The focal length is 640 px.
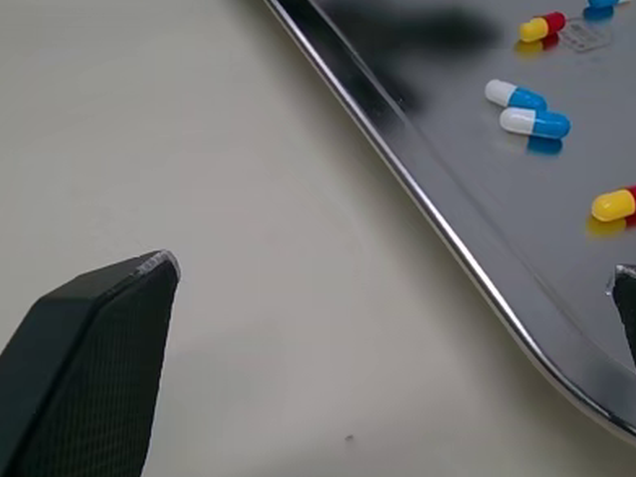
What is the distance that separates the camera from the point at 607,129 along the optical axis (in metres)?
0.205

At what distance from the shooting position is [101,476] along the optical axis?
0.234ft

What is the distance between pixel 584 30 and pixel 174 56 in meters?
0.156

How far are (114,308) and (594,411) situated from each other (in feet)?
0.278

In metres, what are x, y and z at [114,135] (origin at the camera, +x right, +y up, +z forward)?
(-0.061, 0.031, 0.195)

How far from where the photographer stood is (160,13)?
238 millimetres

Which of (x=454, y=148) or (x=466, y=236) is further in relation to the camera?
(x=454, y=148)

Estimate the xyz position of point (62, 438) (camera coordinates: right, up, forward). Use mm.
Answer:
(-25, -20, 63)

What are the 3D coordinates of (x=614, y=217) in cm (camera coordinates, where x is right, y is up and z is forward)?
(8.2, 0.6, 17.1)

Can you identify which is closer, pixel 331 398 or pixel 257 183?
pixel 331 398

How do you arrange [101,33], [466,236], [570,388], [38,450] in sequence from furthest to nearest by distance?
1. [101,33]
2. [466,236]
3. [570,388]
4. [38,450]

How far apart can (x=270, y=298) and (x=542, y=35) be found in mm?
149

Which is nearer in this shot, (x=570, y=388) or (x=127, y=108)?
(x=570, y=388)

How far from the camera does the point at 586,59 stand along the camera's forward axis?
229 millimetres

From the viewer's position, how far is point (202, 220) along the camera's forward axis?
0.174 metres

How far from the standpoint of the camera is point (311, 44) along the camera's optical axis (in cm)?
17.8

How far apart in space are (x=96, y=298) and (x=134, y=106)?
14.1cm

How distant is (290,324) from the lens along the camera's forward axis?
0.153 m

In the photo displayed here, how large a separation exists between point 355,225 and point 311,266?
0.062ft

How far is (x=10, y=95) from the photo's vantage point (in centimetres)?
20.6

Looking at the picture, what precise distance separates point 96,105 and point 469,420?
0.485 ft

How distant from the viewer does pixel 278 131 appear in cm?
19.9

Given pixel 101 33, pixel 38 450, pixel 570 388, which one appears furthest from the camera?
pixel 101 33
